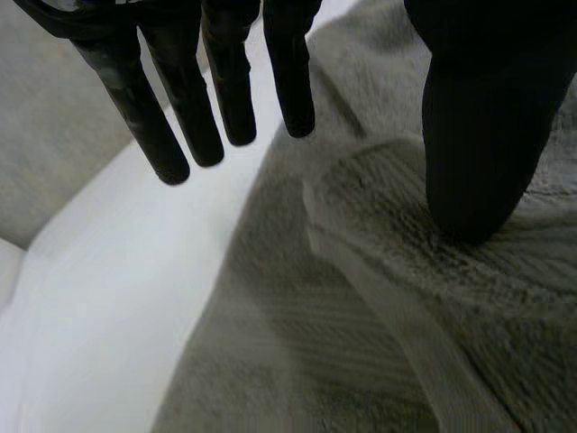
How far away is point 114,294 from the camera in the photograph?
10.74 inches

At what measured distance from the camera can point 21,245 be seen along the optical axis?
53.0cm

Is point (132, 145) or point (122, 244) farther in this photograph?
point (132, 145)

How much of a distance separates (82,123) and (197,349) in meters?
0.46

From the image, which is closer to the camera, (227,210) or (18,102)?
(227,210)

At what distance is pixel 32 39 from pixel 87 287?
34.5 cm

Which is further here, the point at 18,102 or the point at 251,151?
the point at 18,102

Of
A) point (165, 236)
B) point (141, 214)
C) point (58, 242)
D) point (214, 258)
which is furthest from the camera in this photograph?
point (58, 242)

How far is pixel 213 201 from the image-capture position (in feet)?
0.90

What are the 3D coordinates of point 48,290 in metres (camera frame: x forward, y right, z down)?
(0.362, -0.249, 0.074)

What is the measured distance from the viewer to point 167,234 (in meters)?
0.28

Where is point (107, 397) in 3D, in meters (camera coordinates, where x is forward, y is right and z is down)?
(0.202, -0.105, 0.103)

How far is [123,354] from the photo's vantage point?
21.9 centimetres

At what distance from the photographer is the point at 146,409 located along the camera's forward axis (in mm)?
181

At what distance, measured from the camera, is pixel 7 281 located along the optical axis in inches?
17.77

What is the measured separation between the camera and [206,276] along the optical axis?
0.22 metres

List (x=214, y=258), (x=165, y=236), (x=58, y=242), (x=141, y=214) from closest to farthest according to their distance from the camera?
(x=214, y=258)
(x=165, y=236)
(x=141, y=214)
(x=58, y=242)

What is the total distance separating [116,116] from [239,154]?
32.1 centimetres

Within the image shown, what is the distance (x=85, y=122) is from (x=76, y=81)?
0.06m

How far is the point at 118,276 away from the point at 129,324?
6.7cm

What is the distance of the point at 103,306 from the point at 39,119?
351mm

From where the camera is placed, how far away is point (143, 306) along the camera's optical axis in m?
0.24

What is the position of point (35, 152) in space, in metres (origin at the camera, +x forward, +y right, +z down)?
(0.493, -0.357, -0.095)
